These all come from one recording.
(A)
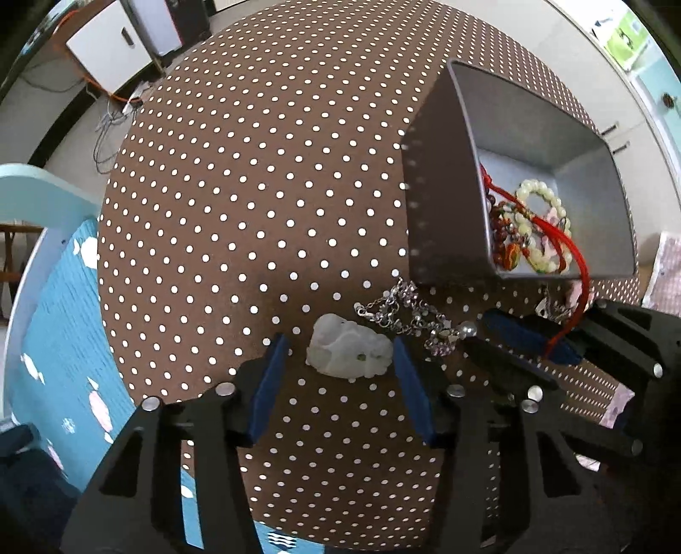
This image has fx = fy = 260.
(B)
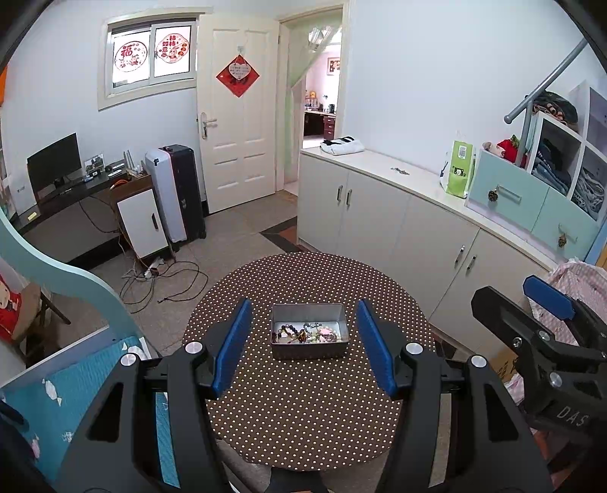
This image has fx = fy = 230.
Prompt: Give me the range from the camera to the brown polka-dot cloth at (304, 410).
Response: Roughly 317 mm

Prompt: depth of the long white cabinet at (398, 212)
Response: Roughly 1130 mm

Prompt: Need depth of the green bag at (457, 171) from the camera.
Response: Roughly 1001 mm

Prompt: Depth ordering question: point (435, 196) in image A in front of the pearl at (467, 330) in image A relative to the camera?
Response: Yes

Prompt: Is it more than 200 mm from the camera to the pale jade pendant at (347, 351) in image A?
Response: No

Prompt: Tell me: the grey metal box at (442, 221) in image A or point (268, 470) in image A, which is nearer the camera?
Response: The grey metal box at (442, 221) in image A

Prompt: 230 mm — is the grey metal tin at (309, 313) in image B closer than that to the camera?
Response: No

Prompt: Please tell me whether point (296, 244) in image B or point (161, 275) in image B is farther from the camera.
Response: Point (296, 244) in image B

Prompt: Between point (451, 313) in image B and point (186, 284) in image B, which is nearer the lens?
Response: Point (451, 313) in image B

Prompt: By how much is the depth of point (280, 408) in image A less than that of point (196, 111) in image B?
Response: 1633 mm

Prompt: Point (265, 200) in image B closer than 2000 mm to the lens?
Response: No

